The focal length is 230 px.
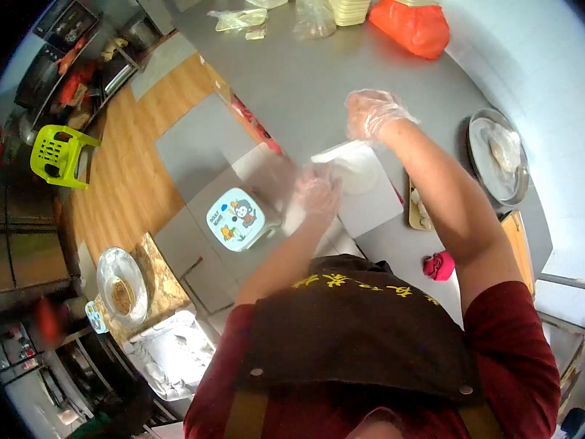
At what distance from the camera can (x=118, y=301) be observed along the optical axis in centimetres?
79.6

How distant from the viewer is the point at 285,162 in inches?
51.16

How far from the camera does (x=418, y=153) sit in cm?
22.2

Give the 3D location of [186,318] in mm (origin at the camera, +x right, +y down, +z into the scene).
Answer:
(-447, 401, 794)

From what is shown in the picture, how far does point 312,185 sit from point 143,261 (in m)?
0.852

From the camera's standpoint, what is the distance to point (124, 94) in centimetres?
155.5

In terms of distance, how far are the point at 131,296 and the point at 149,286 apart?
0.110 meters

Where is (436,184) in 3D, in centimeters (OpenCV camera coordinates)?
(16.4, -4.2, 21.8)

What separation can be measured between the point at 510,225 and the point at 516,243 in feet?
0.232

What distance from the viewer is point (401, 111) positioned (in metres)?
0.235

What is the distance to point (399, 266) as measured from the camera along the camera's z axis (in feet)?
1.924

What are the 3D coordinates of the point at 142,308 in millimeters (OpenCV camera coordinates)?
(-709, 400, 813)

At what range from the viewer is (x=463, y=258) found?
8.24 inches

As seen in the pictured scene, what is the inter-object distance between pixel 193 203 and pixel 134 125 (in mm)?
975

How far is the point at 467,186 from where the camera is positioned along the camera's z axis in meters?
0.199

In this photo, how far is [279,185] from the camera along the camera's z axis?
4.274ft

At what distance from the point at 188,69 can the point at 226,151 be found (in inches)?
33.57

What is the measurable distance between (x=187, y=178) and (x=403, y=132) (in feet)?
4.877
